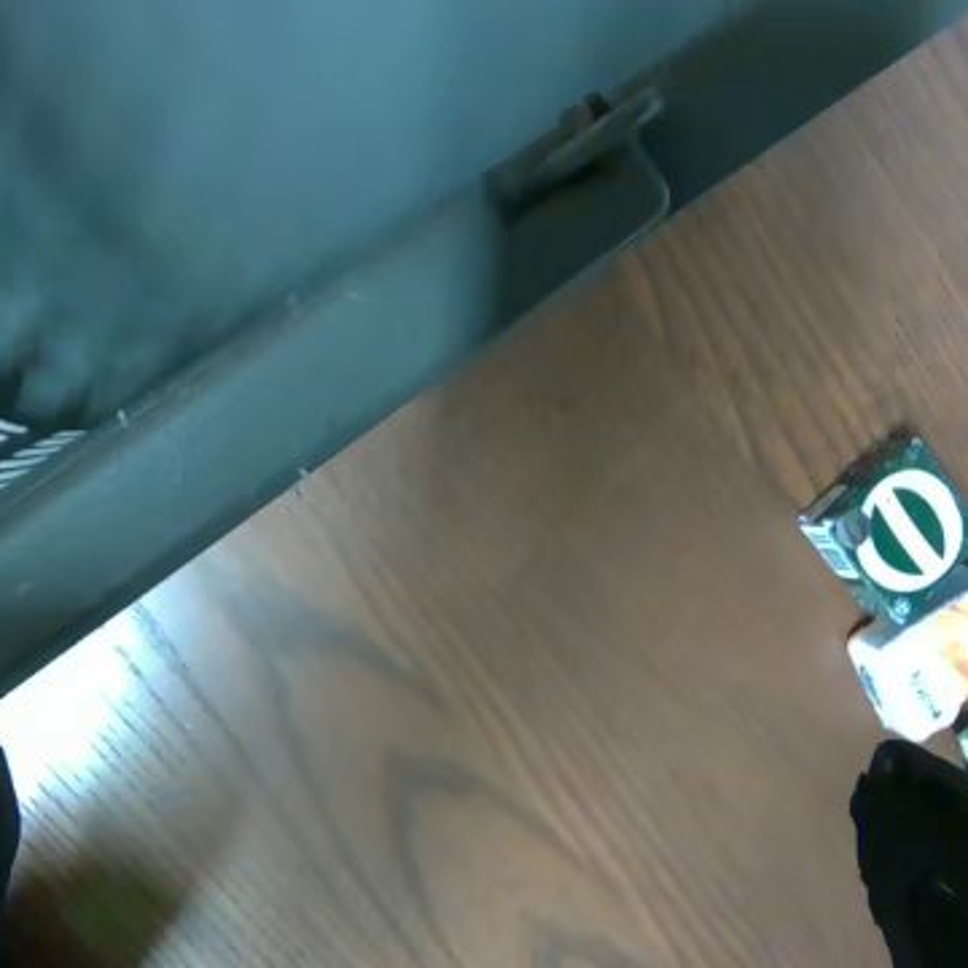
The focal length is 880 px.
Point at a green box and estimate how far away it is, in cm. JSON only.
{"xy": [891, 525], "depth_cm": 39.8}
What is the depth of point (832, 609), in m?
0.42
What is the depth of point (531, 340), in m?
0.39
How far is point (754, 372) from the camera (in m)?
0.41
